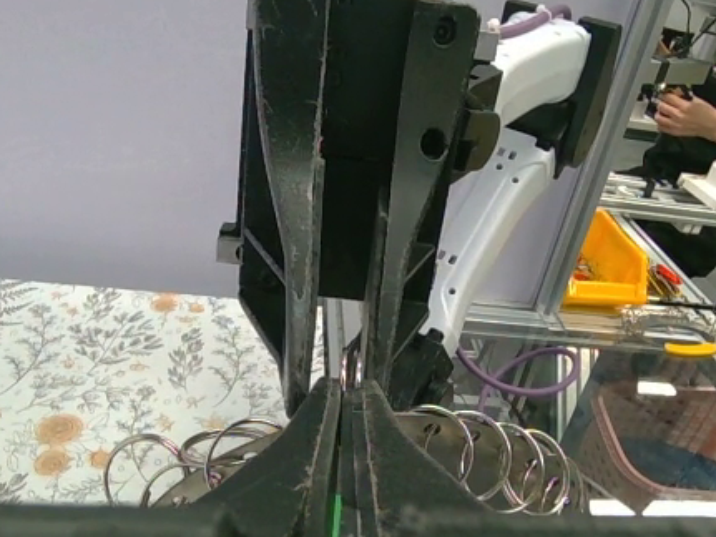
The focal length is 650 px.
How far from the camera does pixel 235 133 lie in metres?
0.746

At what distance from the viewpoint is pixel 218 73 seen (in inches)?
28.10

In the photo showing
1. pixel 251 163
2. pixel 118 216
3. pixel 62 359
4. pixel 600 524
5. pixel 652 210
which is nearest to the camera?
pixel 600 524

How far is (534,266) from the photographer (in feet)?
2.814

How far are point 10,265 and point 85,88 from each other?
254 millimetres

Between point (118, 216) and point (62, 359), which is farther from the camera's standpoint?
point (118, 216)

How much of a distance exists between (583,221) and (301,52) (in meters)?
0.697

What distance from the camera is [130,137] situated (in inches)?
29.19

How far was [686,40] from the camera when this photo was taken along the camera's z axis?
0.941 m

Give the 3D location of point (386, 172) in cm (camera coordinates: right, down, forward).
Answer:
(0.8, -2.8, 19.5)

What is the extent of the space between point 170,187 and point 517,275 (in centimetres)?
45.6

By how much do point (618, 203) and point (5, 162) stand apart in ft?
3.452

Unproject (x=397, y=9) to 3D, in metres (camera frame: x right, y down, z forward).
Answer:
(0.011, -0.074, 0.189)

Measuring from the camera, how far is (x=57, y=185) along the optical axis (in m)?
0.763

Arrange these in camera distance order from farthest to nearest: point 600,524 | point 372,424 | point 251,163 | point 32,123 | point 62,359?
point 32,123
point 62,359
point 251,163
point 372,424
point 600,524

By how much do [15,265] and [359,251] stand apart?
0.732 m

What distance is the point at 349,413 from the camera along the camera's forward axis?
0.385ft

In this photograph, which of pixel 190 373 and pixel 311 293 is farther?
pixel 190 373

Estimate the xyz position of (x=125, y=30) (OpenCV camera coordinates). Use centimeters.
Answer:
(-24.3, -24.7, 68.7)

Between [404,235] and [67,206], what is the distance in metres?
0.701

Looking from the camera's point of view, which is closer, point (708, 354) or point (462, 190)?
point (462, 190)

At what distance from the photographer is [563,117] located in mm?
535

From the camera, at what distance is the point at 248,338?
0.726 metres
